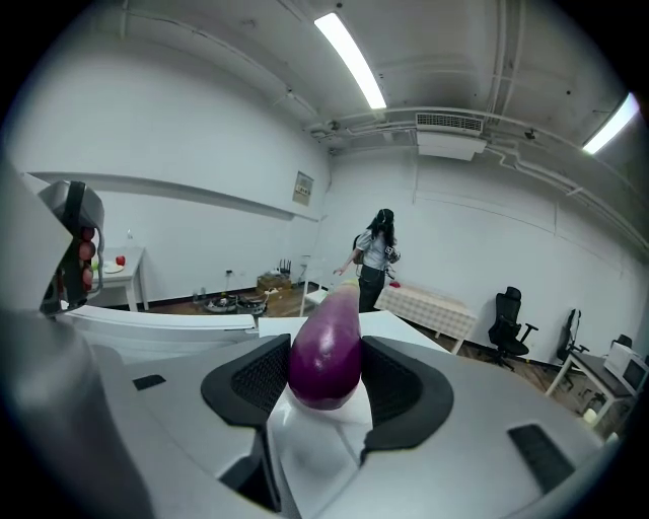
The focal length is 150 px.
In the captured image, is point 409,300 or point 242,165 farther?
point 242,165

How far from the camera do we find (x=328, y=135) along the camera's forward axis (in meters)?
2.38

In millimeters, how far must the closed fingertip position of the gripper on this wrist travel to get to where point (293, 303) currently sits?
2543

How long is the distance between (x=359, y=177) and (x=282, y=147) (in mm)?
1568

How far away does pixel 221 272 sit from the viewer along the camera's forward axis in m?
1.98

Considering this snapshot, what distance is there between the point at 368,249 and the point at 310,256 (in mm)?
1912

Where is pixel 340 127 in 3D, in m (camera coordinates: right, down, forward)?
(0.252, -2.296, 2.109)

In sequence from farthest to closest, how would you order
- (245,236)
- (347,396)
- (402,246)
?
1. (402,246)
2. (245,236)
3. (347,396)

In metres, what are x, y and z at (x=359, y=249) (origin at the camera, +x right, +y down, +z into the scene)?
(0.414, -0.143, 1.833)

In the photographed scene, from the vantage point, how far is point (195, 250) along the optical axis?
5.269 ft

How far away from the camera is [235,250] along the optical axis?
2.08 m

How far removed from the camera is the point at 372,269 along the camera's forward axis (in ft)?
5.78

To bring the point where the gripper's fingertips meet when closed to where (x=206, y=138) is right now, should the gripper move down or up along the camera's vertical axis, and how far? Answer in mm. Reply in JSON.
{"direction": "up", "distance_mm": 1492}

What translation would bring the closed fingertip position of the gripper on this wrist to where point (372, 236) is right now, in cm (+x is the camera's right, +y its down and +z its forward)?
(55.8, -34.5, 162.4)

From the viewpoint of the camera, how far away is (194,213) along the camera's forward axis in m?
1.48

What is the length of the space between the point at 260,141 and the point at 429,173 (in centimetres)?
276.0

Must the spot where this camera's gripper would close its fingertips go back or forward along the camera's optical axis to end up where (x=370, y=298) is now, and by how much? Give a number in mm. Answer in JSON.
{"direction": "forward", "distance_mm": 1666}

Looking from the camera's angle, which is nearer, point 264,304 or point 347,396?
point 347,396

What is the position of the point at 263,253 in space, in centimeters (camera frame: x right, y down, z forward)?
(-105.6, -13.1, 248.6)

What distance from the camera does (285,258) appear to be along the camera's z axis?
291.3cm

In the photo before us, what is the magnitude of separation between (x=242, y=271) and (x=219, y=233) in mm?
701

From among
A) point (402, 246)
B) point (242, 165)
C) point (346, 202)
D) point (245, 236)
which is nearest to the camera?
point (242, 165)

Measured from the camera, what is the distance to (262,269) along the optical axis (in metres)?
2.55

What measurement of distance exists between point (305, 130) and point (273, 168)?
106.5 centimetres

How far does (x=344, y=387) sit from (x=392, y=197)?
3.00 metres

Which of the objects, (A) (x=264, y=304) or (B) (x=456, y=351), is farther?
(A) (x=264, y=304)

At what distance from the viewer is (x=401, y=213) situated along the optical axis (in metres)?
2.47
